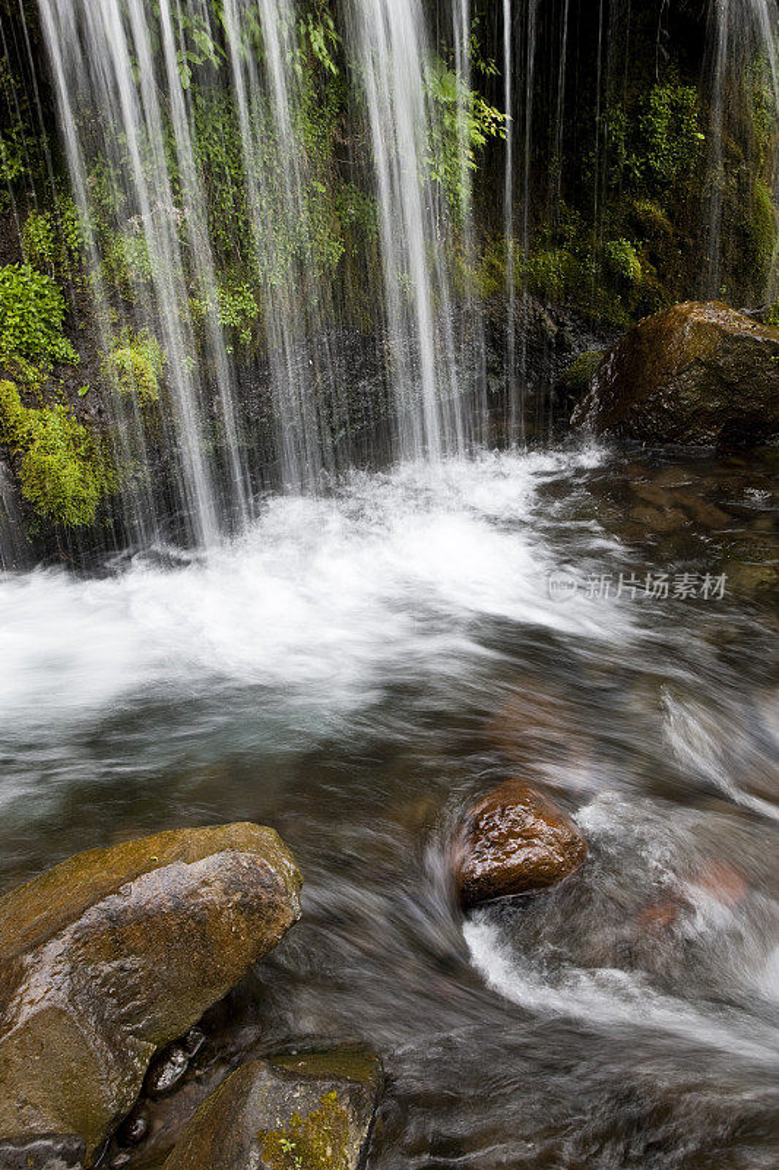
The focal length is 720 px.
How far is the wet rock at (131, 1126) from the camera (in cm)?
213.9
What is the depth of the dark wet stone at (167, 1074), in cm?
227.9
